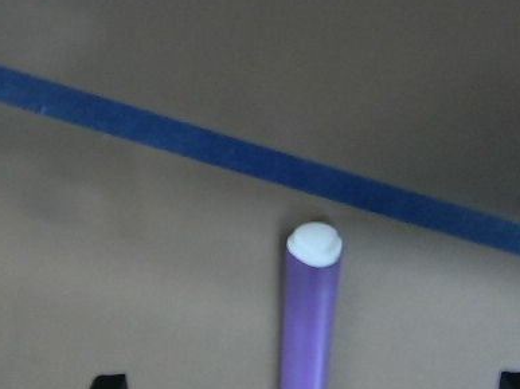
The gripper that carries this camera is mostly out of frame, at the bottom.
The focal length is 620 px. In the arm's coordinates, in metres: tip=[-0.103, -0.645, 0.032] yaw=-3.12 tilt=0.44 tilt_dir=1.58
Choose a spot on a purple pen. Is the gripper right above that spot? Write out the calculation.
Purple pen: pixel (313, 256)
Going straight down, the gripper lands at: (310, 306)
Gap right in the image ≈ 0.000 m
Gap up in the image ≈ 0.019 m
Image right, in the arm's axes = (cos(yaw), sin(yaw)) = (cos(-3.12), sin(-3.12)) = (-1.000, -0.022)
Image up, in the arm's axes = (-sin(yaw), cos(yaw)) = (0.022, -1.000)
Move = gap right * image right + gap up * image up = 0.000 * (-1.000, -0.022) + 0.019 * (0.022, -1.000) = (0.000, -0.019) m
Target = tip + move = (-0.103, -0.645) + (0.000, -0.019) = (-0.103, -0.664) m
Distance to move = sqrt(0.000^2 + (-0.019)^2) = 0.019 m
Lined up (within 0.02 m)? 0.019 < 0.02, so yes
